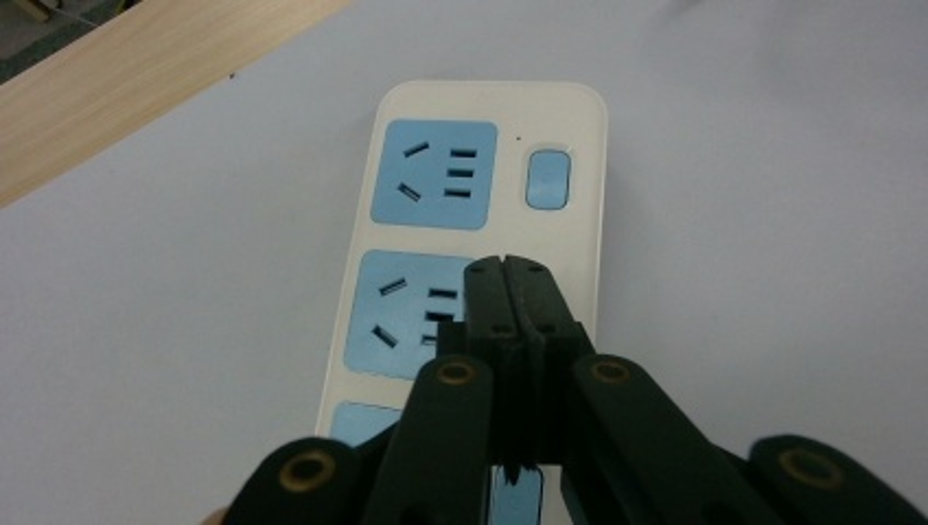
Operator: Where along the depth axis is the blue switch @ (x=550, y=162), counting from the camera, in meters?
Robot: Estimated at 0.136 m.
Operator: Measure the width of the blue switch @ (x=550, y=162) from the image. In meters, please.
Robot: roughly 0.011 m
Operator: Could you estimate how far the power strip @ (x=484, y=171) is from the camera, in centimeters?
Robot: Estimated at 13.8 cm.
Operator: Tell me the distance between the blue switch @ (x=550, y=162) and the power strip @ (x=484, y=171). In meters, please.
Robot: My estimate is 0.019 m.
